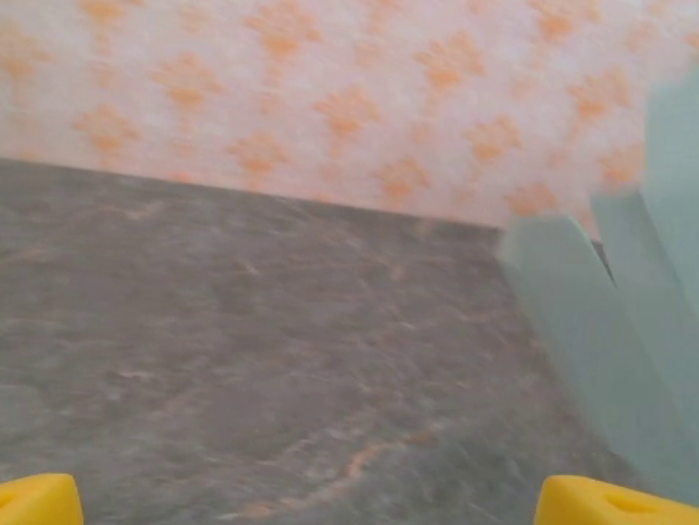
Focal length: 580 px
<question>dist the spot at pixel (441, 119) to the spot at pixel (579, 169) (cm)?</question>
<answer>approximately 15.9 cm</answer>
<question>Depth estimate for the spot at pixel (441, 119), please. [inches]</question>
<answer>approximately 21.3 in</answer>
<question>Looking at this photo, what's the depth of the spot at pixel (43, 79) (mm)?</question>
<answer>approximately 476 mm</answer>
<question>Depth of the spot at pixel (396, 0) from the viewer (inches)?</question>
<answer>approximately 18.1 in</answer>
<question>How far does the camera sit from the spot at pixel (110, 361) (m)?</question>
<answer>approximately 0.403 m</answer>
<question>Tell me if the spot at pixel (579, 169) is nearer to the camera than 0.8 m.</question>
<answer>yep</answer>
